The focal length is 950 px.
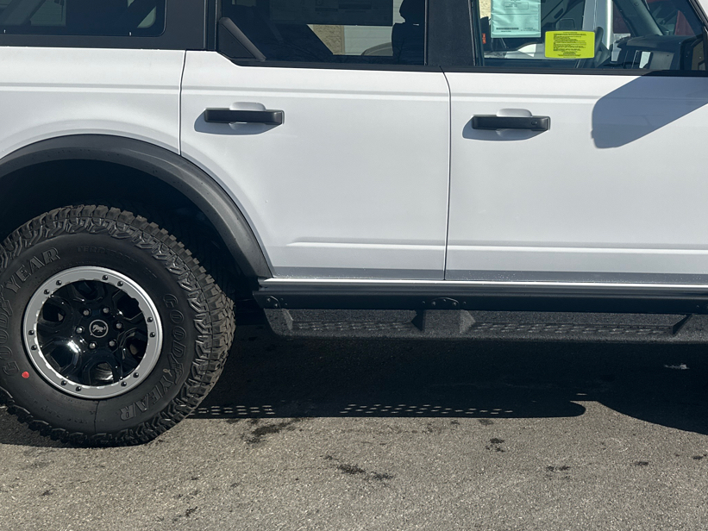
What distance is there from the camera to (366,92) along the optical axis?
11.1 ft

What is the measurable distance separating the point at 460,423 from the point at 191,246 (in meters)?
1.23

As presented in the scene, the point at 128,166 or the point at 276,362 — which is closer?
the point at 128,166

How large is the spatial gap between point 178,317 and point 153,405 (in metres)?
0.33

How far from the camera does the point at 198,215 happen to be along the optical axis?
12.0ft

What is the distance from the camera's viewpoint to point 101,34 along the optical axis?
3555 mm

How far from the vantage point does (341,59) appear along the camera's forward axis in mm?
3451

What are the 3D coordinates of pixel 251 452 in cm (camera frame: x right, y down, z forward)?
(-36, 67, 359)

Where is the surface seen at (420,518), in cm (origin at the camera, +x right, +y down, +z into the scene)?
(21, 78, 301)

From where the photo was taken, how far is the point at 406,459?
3.45m

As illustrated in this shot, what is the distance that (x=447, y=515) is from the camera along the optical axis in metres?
3.02

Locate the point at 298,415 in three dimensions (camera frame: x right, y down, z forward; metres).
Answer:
(-0.21, 0.60, 3.92)

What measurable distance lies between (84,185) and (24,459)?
3.29ft

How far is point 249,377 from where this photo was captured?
4.39m

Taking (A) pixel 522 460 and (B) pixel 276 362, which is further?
(B) pixel 276 362

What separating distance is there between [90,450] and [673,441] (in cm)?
215

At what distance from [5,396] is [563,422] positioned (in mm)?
2045

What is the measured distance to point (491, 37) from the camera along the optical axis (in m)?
3.39

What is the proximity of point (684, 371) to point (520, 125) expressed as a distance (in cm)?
164

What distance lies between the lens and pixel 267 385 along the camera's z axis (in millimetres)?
4284

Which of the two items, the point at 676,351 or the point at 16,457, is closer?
the point at 16,457
